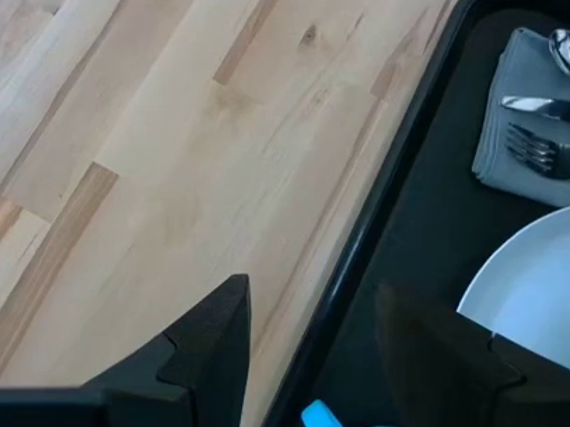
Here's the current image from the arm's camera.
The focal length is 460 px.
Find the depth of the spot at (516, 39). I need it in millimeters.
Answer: roughly 359 mm
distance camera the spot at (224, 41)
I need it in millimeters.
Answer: roughly 350 mm
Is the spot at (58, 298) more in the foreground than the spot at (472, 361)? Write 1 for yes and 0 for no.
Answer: 0
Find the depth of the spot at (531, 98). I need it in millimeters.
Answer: roughly 347 mm
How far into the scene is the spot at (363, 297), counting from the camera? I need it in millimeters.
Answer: roughly 318 mm
